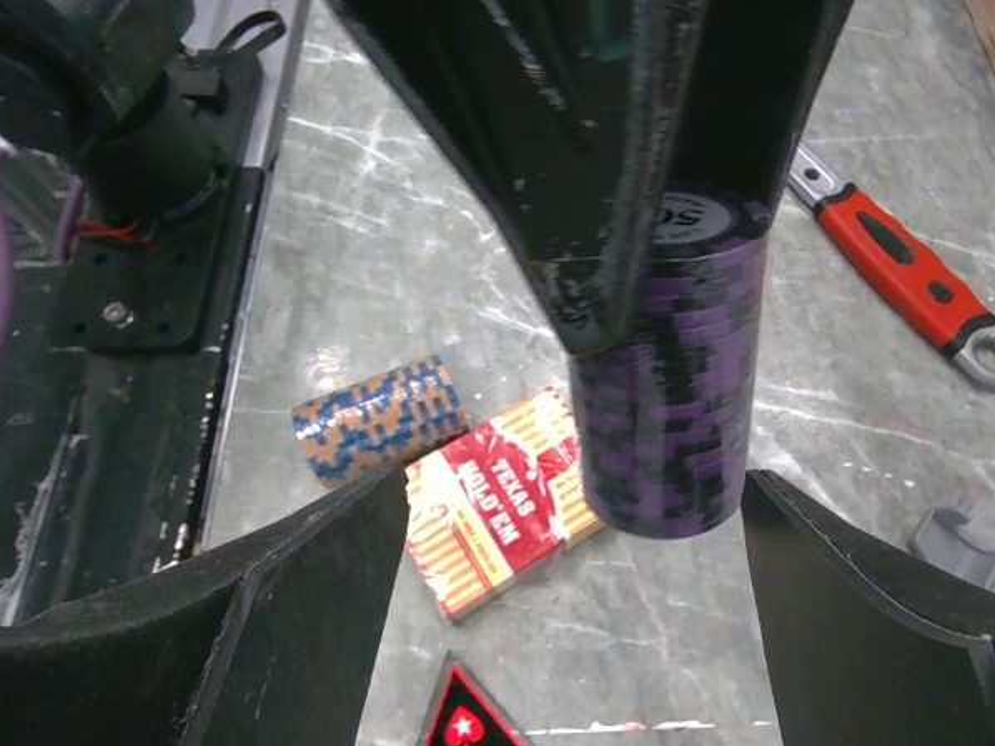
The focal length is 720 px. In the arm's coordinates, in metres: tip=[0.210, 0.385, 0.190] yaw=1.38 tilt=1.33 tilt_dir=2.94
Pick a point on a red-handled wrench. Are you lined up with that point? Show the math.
Red-handled wrench: at (900, 267)
Where the gripper would land if lowered vertically: (568, 624)
Error right in the picture ≈ 0.169 m
Error up in the picture ≈ 0.175 m
Picture right, in the arm's axes = (cos(yaw), sin(yaw)) = (cos(1.38), sin(1.38)) = (0.190, 0.982)
Picture up, in the arm's axes = (-sin(yaw), cos(yaw)) = (-0.982, 0.190)
Move = error right × picture right + error up × picture up = 0.169 × (0.190, 0.982) + 0.175 × (-0.982, 0.190) = (-0.140, 0.199) m
New position = tip + move = (0.210, 0.385) + (-0.140, 0.199) = (0.070, 0.584) m
Distance to move = √((-0.140)² + 0.199²) = 0.243 m
Lined up (within 0.02 m)? 0.243 ≥ 0.02, so no
